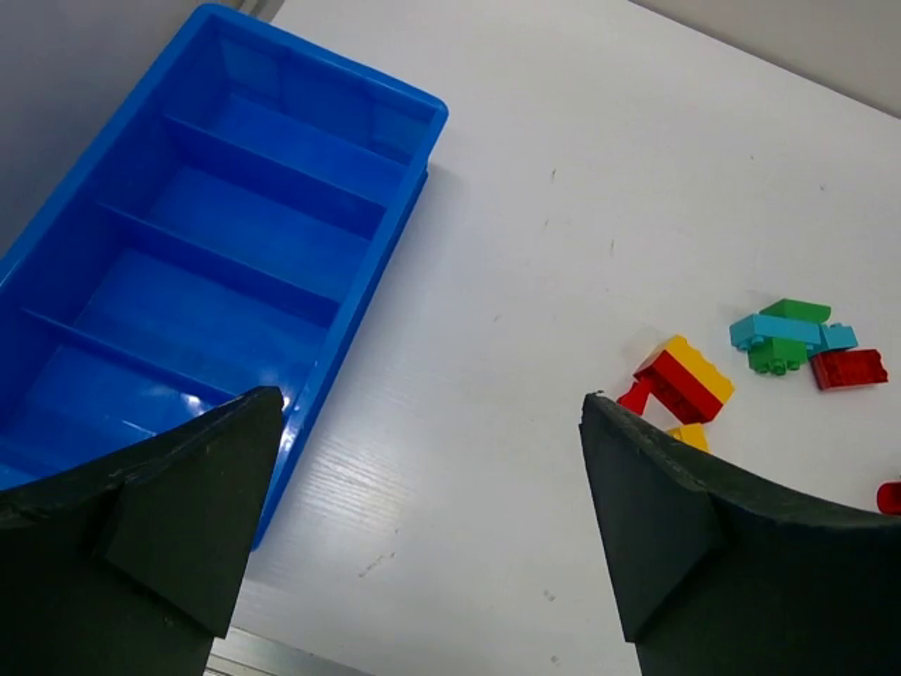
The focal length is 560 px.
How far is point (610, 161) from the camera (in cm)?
52.8
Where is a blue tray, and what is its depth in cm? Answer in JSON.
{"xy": [202, 264], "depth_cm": 39.4}
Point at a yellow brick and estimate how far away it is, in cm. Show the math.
Pixel: (677, 345)
Endpoints: (670, 340), (730, 396)
Size in pixels = √((730 - 670)² + (396 - 340)²) = 82 px
Physical size ≈ 6.3 cm
Distance = focal length · physical size / size in pixels = 560 · 6.3 / 82 = 43.0 cm
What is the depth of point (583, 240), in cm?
49.3
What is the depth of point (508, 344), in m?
0.45
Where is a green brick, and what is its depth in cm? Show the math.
Pixel: (786, 309)
Endpoints: (770, 305), (829, 315)
Size in pixels = √((829 - 770)² + (315 - 305)²) = 60 px
Physical size ≈ 4.9 cm
Distance = focal length · physical size / size in pixels = 560 · 4.9 / 60 = 45.7 cm
